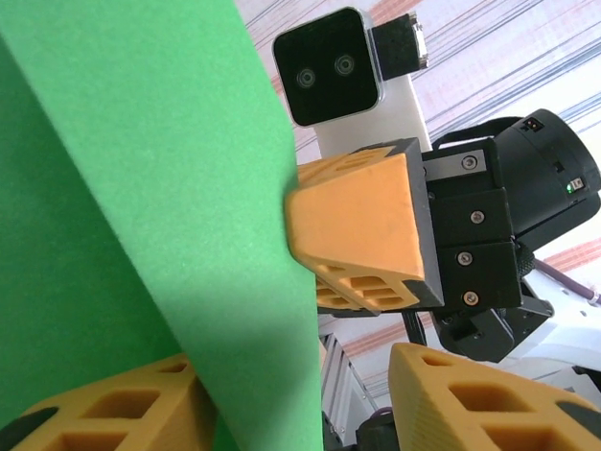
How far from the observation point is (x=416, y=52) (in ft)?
0.50

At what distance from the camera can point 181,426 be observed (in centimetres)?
6.8

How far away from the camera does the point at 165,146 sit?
0.216ft

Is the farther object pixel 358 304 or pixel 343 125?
pixel 343 125

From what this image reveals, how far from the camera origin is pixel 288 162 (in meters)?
0.09

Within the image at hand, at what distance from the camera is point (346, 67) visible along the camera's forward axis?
0.518ft

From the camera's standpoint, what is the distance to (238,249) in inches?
3.05

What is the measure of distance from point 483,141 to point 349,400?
0.64 meters

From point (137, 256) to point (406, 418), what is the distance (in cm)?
6.6

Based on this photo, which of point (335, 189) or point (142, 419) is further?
point (335, 189)

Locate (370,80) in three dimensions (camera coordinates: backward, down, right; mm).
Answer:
(-157, -61, 29)

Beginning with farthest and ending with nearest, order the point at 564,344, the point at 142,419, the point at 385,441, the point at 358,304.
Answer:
the point at 385,441 → the point at 564,344 → the point at 358,304 → the point at 142,419

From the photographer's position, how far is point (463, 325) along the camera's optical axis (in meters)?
0.24

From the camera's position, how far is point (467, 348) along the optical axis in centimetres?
24.1

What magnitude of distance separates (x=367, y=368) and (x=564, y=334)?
551 millimetres

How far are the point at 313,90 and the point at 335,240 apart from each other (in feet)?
0.33

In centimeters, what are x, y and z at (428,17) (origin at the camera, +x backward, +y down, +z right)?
(-58.6, -32.8, 20.3)

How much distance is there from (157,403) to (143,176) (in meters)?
0.04

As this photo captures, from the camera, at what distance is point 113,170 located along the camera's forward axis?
60 mm

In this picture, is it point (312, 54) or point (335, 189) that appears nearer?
point (335, 189)

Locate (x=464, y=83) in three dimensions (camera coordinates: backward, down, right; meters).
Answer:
(-0.594, -0.226, 0.262)

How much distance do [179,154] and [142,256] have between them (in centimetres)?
1.9

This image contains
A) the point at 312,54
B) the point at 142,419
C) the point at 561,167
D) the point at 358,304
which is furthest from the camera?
the point at 561,167
